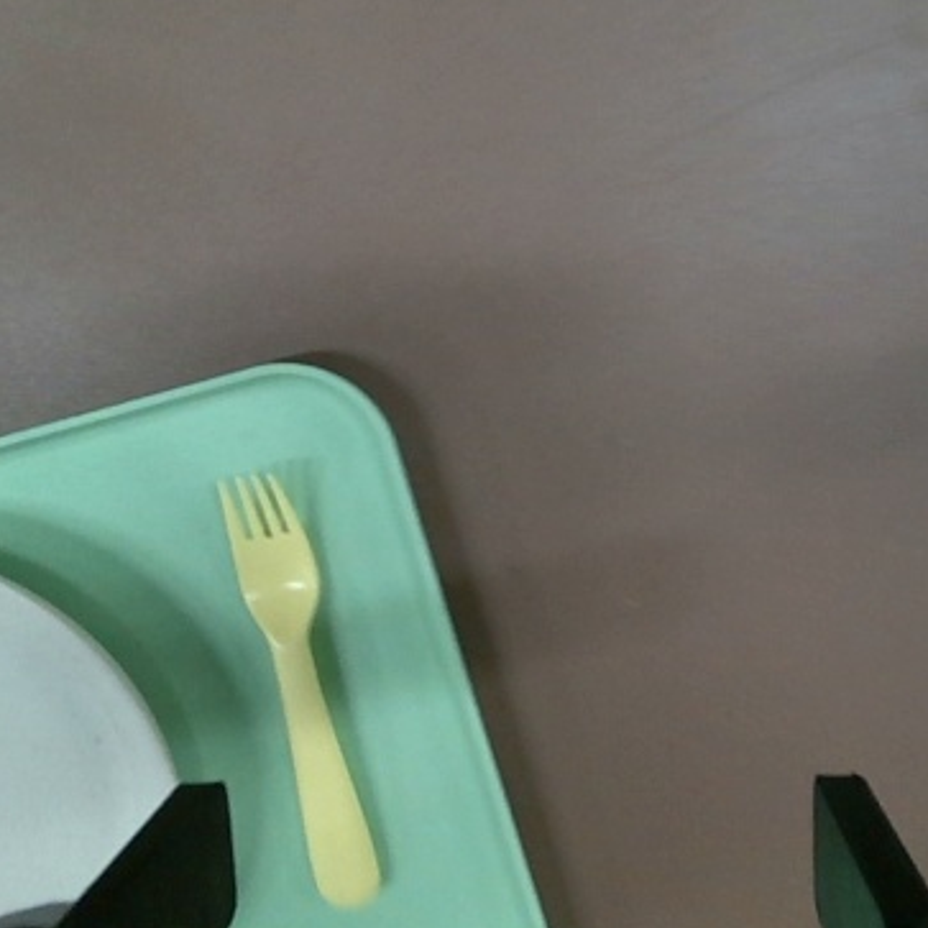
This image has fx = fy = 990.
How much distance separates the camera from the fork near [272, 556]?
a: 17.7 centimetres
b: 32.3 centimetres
b

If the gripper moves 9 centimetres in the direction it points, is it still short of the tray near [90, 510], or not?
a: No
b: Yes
b

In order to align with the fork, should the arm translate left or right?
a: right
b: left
b

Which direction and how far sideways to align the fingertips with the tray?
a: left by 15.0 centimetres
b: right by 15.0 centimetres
a

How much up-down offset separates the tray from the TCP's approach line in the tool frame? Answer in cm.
Up by 1.6 centimetres.

